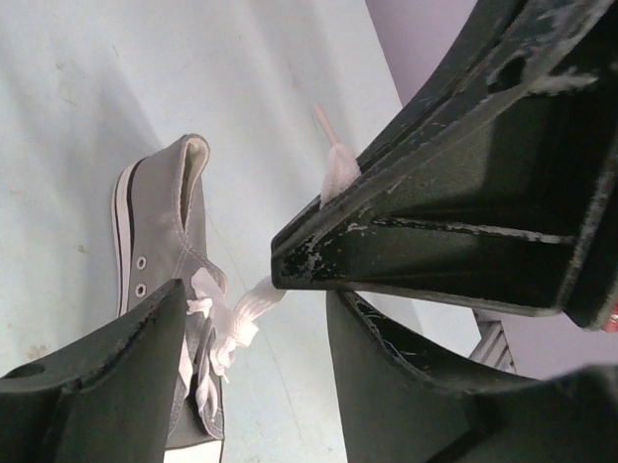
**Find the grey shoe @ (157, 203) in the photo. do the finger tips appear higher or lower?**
Lower.

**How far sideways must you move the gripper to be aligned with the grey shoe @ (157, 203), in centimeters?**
Left by 6 cm.

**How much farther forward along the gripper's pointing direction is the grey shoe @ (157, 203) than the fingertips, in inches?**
4 in.

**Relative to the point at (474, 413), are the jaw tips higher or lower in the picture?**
Higher.

